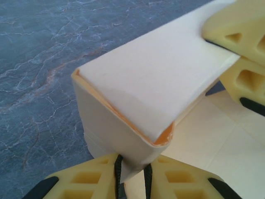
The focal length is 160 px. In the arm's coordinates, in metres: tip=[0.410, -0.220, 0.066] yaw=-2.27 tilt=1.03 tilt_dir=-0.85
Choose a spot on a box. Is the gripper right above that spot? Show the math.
Box: at (157, 79)
Where the gripper would land: (132, 160)
Error right in the image: about 0.000 m
Error up in the image: about 0.022 m
Image right, in the arm's axes = (cos(yaw), sin(yaw)) = (cos(-2.27), sin(-2.27)) = (-0.644, -0.765)
Image up, in the arm's axes = (-sin(yaw), cos(yaw)) = (0.765, -0.644)
Move = error right * image right + error up * image up = 0.000 * (-0.644, -0.765) + 0.022 * (0.765, -0.644) = (0.017, -0.014) m
Goal = tip + move = (0.410, -0.220) + (0.017, -0.014) = (0.427, -0.234) m
Distance to move = sqrt(0.017^2 + (-0.014)^2) = 0.022 m
Lined up (within 0.02 m)? 0.022 >= 0.02, so no
